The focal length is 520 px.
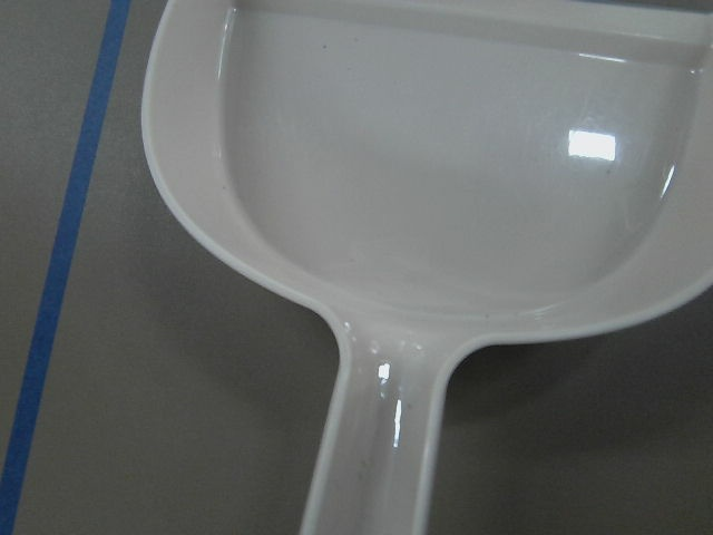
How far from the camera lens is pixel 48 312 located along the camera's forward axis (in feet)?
0.740

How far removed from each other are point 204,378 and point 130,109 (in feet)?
0.426

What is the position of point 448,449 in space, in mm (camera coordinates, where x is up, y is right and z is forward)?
(-69, 35, 199)

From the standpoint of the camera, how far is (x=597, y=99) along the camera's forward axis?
22.1 cm

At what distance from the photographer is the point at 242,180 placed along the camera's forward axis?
0.227 metres

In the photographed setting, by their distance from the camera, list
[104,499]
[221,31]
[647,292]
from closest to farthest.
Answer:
[647,292], [104,499], [221,31]

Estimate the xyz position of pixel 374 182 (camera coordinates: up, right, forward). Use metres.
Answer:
(0.038, 0.008, 0.222)

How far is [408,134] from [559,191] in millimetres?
68

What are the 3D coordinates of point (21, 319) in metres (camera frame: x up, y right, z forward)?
(-0.021, -0.147, 0.226)

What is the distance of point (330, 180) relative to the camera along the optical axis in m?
0.223

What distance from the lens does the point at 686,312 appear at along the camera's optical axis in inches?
7.92

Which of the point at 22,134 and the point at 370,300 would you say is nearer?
the point at 370,300

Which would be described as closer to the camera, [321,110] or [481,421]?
[481,421]

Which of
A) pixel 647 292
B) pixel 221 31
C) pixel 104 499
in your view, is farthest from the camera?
pixel 221 31

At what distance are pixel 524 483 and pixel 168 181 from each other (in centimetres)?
17.8

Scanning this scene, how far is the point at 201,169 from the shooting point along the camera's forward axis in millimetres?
218

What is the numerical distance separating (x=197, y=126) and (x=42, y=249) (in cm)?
8.9

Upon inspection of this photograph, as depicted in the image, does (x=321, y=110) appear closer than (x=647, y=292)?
No

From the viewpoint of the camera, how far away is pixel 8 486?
0.695 feet

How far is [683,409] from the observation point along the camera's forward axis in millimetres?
195

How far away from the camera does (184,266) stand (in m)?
0.224

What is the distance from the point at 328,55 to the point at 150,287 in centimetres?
13.0

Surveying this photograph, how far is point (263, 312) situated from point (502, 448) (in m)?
0.109
